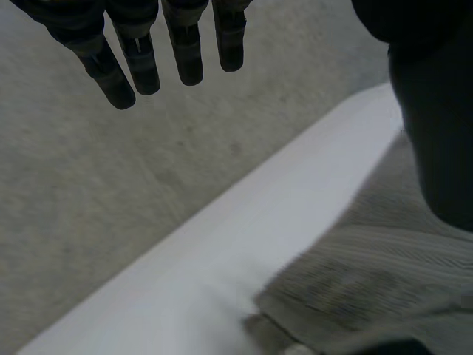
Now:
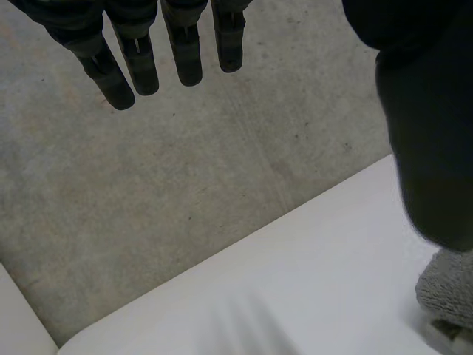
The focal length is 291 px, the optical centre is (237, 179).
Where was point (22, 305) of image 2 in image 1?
out of view
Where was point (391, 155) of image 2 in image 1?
[278, 152]
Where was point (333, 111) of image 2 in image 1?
[216, 114]
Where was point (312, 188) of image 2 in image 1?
[205, 194]
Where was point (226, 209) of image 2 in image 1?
[111, 232]
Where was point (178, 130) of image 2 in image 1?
[36, 151]
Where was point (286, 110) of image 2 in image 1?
[165, 117]
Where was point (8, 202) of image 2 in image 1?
out of view
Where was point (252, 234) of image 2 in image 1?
[145, 254]
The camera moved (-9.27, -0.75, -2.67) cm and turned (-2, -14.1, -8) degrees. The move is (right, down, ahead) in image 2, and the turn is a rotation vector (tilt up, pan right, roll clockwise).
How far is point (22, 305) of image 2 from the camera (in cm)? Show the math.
Match in image 1: out of view, so can't triangulate
Estimated depth ≈ 55.7 cm
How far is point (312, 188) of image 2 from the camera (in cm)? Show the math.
Match in image 1: (205, 194)
Lens distortion: small
With the camera's turn undone = (205, 194) rotated by (2, 14.1, 8) degrees = (276, 184)
Disparity in x = 276 - 312 = -36 px
Pixels from centre = 276 - 237 = 39 px
Depth = (focal length * move right - pixels from centre * move ahead) / disparity = (291 * (-9.27) - 39 * (-2.67)) / (-36) = (-2697.57 - (-104.13)) / (-36) = -2593.44 / (-36) = 72.0 cm
